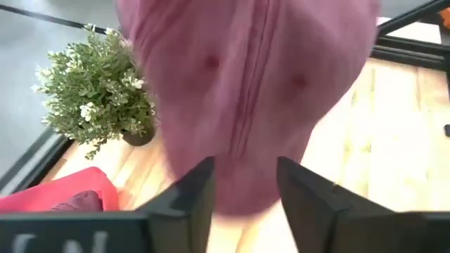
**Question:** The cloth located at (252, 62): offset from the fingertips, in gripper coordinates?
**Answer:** 0.3 cm to the right, 4.7 cm up, 2.8 cm forward

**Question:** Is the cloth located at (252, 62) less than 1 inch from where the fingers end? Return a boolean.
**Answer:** False

